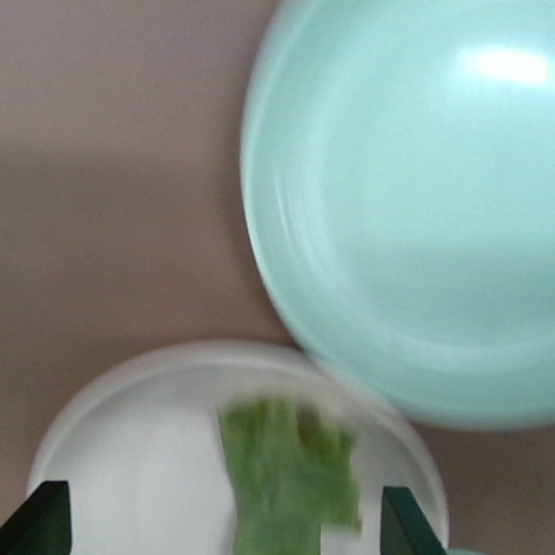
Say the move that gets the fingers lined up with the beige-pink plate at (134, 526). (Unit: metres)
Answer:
left by 0.055, down by 0.059
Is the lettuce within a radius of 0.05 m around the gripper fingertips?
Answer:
no
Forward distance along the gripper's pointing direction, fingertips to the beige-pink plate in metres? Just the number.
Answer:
0.106
